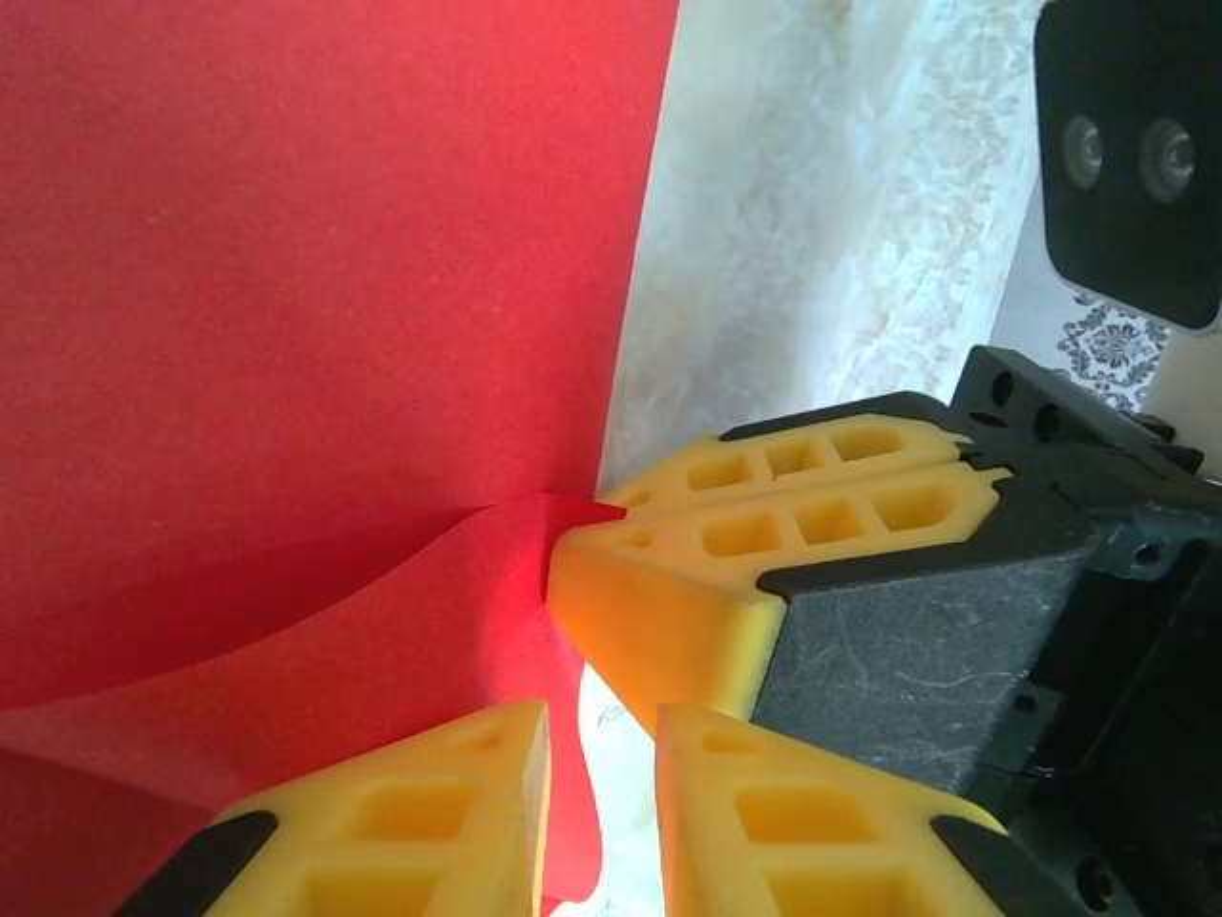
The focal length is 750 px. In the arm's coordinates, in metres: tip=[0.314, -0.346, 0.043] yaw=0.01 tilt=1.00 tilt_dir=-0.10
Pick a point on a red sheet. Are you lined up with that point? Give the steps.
Red sheet: at (316, 239)
Where the gripper would land, going straight down: (465, 663)
Offset right in the image ≈ -0.007 m
Offset up in the image ≈ 0.060 m
Image right, in the arm's axes = (cos(yaw), sin(yaw)) = (cos(0.01), sin(0.01)) = (1.000, 0.010)
Image up, in the arm's axes = (-sin(yaw), cos(yaw)) = (-0.010, 1.000)
Move = offset right * image right + offset up * image up = -0.007 * (1.000, 0.010) + 0.060 * (-0.010, 1.000) = (-0.008, 0.060) m
Goal = tip + move = (0.314, -0.346) + (-0.008, 0.060) = (0.306, -0.286) m
Distance to move = sqrt((-0.008)^2 + 0.060^2) = 0.061 m
Lined up (within 0.02 m)? 0.061 >= 0.02, so no
